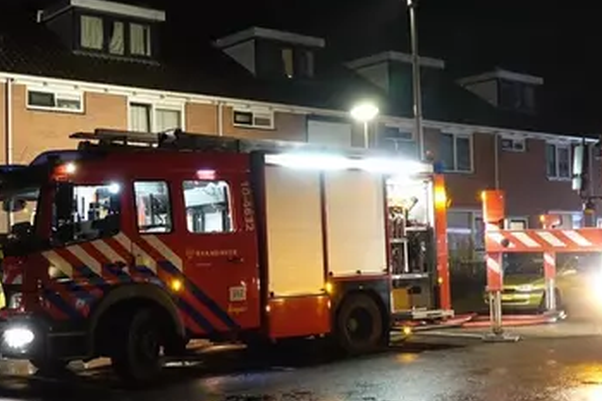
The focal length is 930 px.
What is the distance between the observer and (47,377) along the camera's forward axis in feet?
32.8

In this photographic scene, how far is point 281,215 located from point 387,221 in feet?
6.57

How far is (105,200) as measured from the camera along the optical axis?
958cm

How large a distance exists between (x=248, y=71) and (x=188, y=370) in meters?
18.2

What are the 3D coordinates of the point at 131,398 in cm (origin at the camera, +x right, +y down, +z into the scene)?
(-157, 183, 848)

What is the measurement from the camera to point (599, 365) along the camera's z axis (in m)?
10.1

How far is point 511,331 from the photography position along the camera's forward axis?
1372 cm

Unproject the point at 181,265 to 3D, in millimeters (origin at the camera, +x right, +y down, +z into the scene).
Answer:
(-1284, 701, 9893)

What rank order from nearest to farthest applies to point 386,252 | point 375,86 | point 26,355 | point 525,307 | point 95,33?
point 26,355
point 386,252
point 525,307
point 95,33
point 375,86

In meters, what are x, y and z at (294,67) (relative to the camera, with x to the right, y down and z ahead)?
(-0.21, -4.13, 29.15)

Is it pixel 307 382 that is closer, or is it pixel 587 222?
pixel 307 382

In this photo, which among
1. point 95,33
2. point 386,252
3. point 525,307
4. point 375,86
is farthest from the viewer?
point 375,86

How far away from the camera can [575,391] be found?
848 centimetres

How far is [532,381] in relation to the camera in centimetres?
908

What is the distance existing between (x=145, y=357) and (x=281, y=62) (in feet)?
66.5

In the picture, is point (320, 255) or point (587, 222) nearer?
point (320, 255)

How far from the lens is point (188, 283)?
994 cm

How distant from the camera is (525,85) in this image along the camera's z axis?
119ft

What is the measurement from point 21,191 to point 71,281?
1.25 meters

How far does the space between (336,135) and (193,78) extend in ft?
16.6

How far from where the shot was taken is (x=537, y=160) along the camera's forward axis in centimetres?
3424

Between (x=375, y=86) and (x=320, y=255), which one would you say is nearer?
(x=320, y=255)

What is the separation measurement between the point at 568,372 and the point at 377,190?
3.82m
